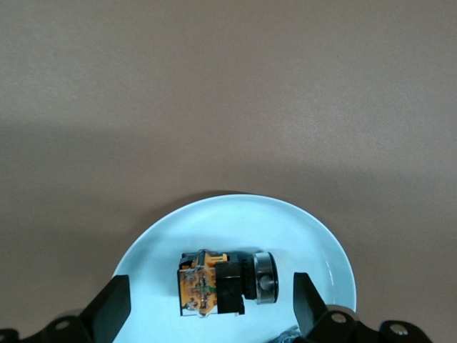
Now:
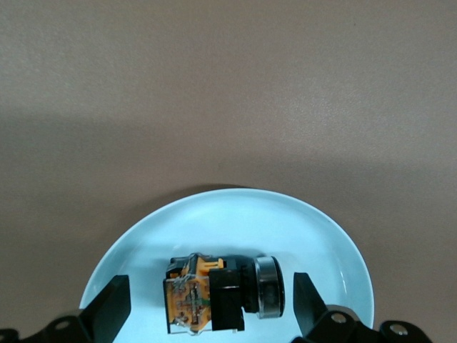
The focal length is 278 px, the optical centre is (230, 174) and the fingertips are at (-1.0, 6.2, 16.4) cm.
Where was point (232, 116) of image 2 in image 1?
[234, 133]
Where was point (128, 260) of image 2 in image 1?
[147, 254]
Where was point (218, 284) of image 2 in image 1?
[223, 274]
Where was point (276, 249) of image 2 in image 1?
[272, 246]
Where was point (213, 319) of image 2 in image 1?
[218, 303]
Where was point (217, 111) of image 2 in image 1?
[221, 128]
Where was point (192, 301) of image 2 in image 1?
[201, 289]
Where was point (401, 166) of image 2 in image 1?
[380, 175]
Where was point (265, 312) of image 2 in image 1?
[262, 299]
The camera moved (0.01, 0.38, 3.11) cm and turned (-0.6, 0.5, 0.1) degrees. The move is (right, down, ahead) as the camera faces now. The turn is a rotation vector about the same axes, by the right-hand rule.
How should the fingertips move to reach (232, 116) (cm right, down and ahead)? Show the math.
Same point in image 1: (234, 133)
Lens distortion: small
With the camera's turn undone = (234, 133) rotated by (0.6, -0.5, -0.1) degrees = (232, 130)
Shift in y = 130 - 116 = 14 px
Pixels from centre = 130 - 174 = -44 px
Depth = (focal length * move down - pixels from centre * move ahead) / shift = (278 * 0.38 - (-44) * 3.11) / 14 = (105.64 - (-136.84)) / 14 = 242.48 / 14 = 17.3 cm
Right of the camera = (x - centre x) * depth / focal length = (232 - 230) * 17.3 / 278 = 0.1 cm
Down from the camera = (y - centre y) * depth / focal length = (116 - 174) * 17.3 / 278 = -3.6 cm
From the fingertips = (right, down, depth) - fingertips = (0.1, -3.6, 17.3) - (-1.0, 6.2, 16.4) = (1.1, -9.8, 0.9) cm
If I closed now, would that point be between the fingertips? no
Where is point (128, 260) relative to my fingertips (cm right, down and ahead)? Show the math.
Same point in image 1: (147, 254)
Lens distortion: small
With the camera's turn undone = (147, 254) rotated by (0.6, -0.5, -0.1) degrees = (145, 251)
Shift in x = 145 - 128 = 17 px
Pixels from centre = 145 - 230 = -85 px
Depth = (focal length * move right - pixels from centre * move ahead) / shift = (278 * 0.01 - (-85) * 3.11) / 17 = (2.78 - (-264.35)) / 17 = 267.13 / 17 = 15.7 cm
Right of the camera = (x - centre x) * depth / focal length = (128 - 230) * 15.7 / 278 = -5.8 cm
Down from the camera = (y - centre y) * depth / focal length = (260 - 174) * 15.7 / 278 = 4.9 cm
From the fingertips = (right, down, depth) - fingertips = (-5.8, 4.9, 15.7) - (-1.0, 6.2, 16.4) = (-4.8, -1.3, -0.7) cm
If I closed now, would that point be between the fingertips? maybe
